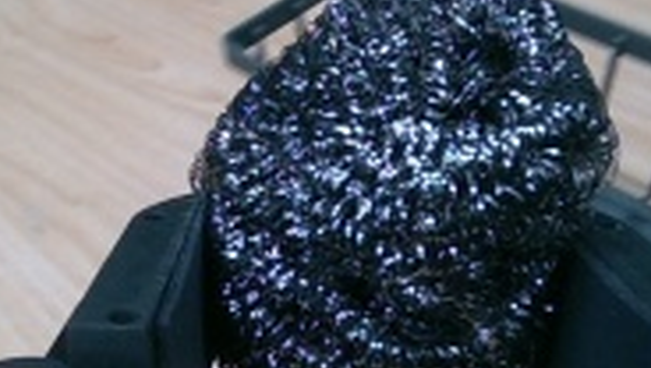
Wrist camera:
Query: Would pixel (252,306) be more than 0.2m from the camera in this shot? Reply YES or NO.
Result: NO
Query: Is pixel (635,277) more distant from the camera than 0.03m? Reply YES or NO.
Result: YES
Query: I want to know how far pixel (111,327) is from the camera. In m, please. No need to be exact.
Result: 0.07
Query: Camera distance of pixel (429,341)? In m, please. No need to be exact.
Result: 0.08
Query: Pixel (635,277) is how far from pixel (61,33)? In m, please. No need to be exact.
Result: 0.43
